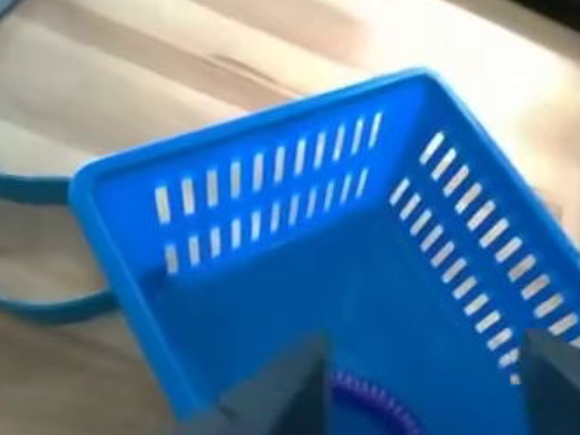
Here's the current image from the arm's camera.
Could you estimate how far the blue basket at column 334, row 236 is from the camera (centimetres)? 20.6 centimetres
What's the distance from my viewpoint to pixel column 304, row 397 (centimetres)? 7.9 centimetres
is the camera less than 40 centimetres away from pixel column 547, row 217 Yes
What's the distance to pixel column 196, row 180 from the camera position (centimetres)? 15.6 centimetres
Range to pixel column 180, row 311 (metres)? 0.184 metres
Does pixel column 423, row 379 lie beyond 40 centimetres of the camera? No
